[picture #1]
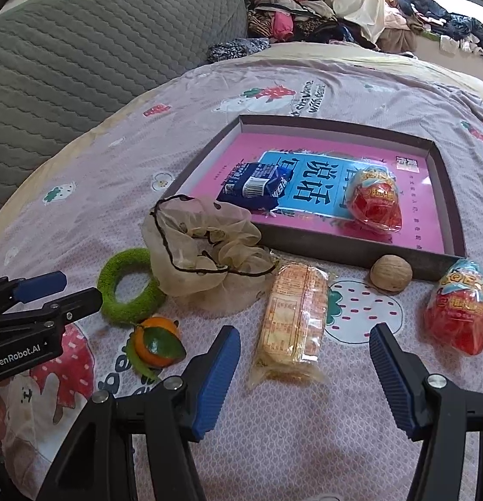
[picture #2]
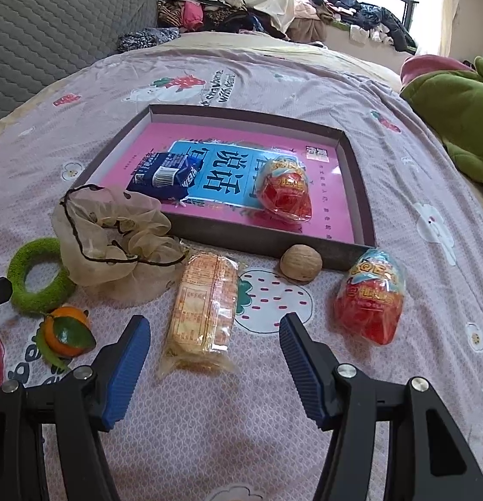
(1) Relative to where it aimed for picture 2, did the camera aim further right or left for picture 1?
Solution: left
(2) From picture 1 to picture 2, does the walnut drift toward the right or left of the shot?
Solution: left
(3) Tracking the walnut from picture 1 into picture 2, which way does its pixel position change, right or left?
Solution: left
